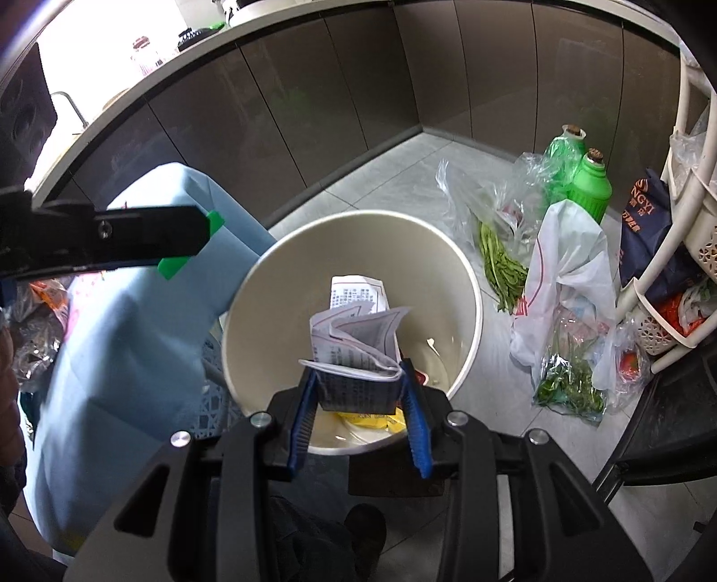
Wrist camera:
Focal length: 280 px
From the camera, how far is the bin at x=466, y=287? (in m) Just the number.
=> 0.181
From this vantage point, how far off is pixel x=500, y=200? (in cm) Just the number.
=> 69.6
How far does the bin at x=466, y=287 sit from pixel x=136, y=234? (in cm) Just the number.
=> 18.6
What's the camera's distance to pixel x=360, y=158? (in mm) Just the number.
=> 1129
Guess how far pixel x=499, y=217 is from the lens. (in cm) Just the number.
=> 67.3
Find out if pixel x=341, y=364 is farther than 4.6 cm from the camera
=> Yep.
